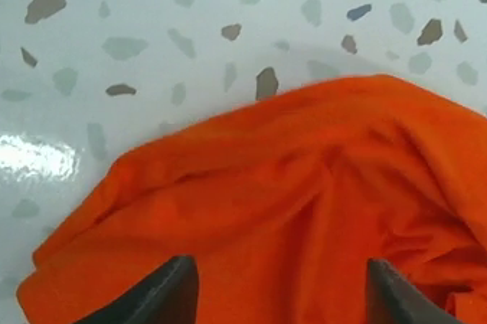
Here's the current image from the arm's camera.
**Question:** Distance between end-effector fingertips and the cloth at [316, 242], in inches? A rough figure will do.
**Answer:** 5 in in a straight line.

